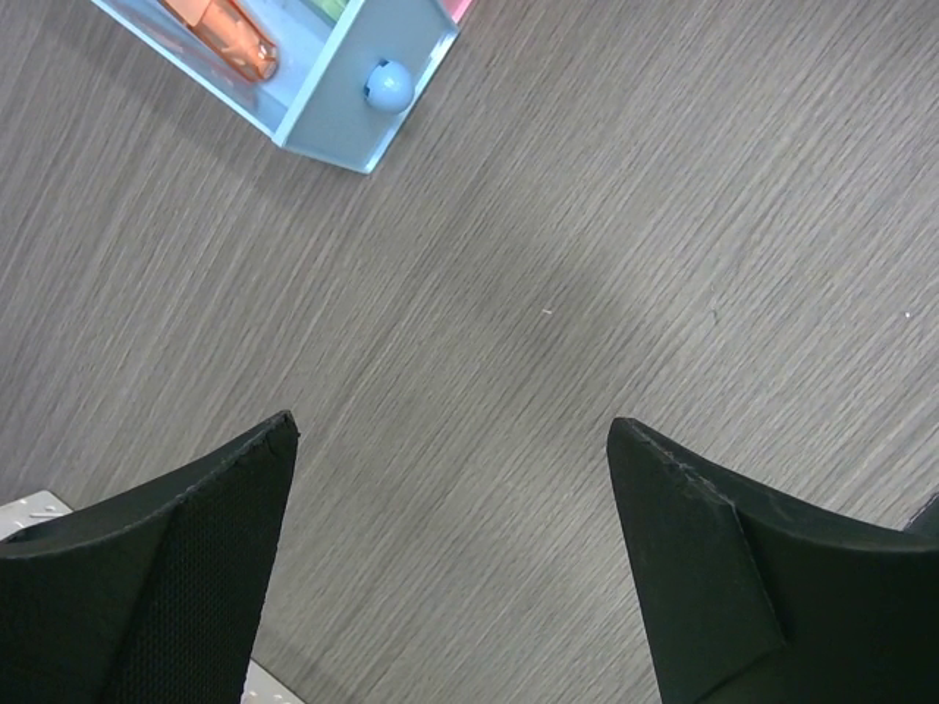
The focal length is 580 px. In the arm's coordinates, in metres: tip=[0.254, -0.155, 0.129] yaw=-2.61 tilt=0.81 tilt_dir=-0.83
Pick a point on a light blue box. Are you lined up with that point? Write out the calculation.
Light blue box: pixel (311, 109)
Spot straight below the gripper: (516, 373)
Error right in the picture ≈ -0.060 m
Error up in the picture ≈ 0.097 m
Picture right, in the arm's axes = (cos(yaw), sin(yaw)) = (cos(-2.61), sin(-2.61)) = (-0.862, -0.507)
Picture up, in the arm's axes = (-sin(yaw), cos(yaw)) = (0.507, -0.862)
Move = error right × picture right + error up × picture up = -0.060 × (-0.862, -0.507) + 0.097 × (0.507, -0.862) = (0.101, -0.053) m
Target = tip + move = (0.254, -0.155) + (0.101, -0.053) = (0.355, -0.208) m
Length of the move = √(0.101² + (-0.053)²) = 0.114 m
Lined up (within 0.02 m)? 0.114 ≥ 0.02, so no
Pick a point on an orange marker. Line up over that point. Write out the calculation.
Orange marker: pixel (220, 22)
Spot straight below the gripper: (516, 373)
Error right in the picture ≈ -0.129 m
Error up in the picture ≈ 0.156 m
Picture right, in the arm's axes = (cos(yaw), sin(yaw)) = (cos(-2.61), sin(-2.61)) = (-0.862, -0.507)
Picture up, in the arm's axes = (-sin(yaw), cos(yaw)) = (0.507, -0.862)
Move = error right × picture right + error up × picture up = -0.129 × (-0.862, -0.507) + 0.156 × (0.507, -0.862) = (0.190, -0.069) m
Target = tip + move = (0.254, -0.155) + (0.190, -0.069) = (0.444, -0.224) m
Length of the move = √(0.190² + (-0.069)²) = 0.202 m
Lined up before moving (within 0.02 m)? 0.202 ≥ 0.02, so no
